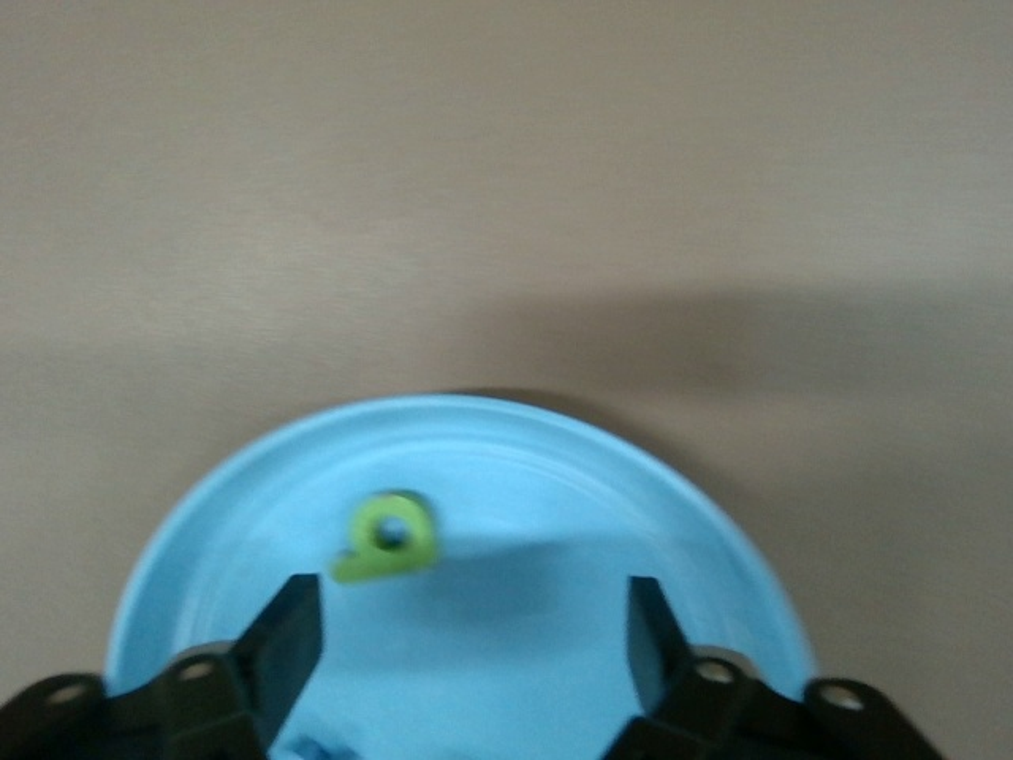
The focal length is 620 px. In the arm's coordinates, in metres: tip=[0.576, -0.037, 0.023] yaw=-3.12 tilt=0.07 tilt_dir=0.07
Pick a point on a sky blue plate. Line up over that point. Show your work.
Sky blue plate: at (698, 540)
Where the gripper would land: (483, 583)
Gap right in the picture ≈ 0.061 m
Gap up in the picture ≈ 0.019 m
Picture right, in the arm's axes = (cos(yaw), sin(yaw)) = (cos(-3.12), sin(-3.12)) = (-1.000, -0.022)
Picture up, in the arm's axes = (-sin(yaw), cos(yaw)) = (0.022, -1.000)
Move = gap right * picture right + gap up * picture up = 0.061 * (-1.000, -0.022) + 0.019 * (0.022, -1.000) = (-0.061, -0.020) m
Goal = tip + move = (0.576, -0.037) + (-0.061, -0.020) = (0.515, -0.057) m
Length of the move = sqrt((-0.061)^2 + (-0.020)^2) = 0.064 m
Lined up already (within 0.02 m)? 0.064 >= 0.02, so no
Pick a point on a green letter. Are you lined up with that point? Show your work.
Green letter: at (388, 537)
Where the gripper would land: (483, 583)
Gap right in the picture ≈ -0.028 m
Gap up in the picture ≈ 0.016 m
Picture right, in the arm's axes = (cos(yaw), sin(yaw)) = (cos(-3.12), sin(-3.12)) = (-1.000, -0.022)
Picture up, in the arm's axes = (-sin(yaw), cos(yaw)) = (0.022, -1.000)
Move = gap right * picture right + gap up * picture up = -0.028 * (-1.000, -0.022) + 0.016 * (0.022, -1.000) = (0.028, -0.015) m
Goal = tip + move = (0.576, -0.037) + (0.028, -0.015) = (0.604, -0.052) m
Length of the move = sqrt(0.028^2 + (-0.015)^2) = 0.032 m
Lined up (within 0.02 m)? 0.032 >= 0.02, so no
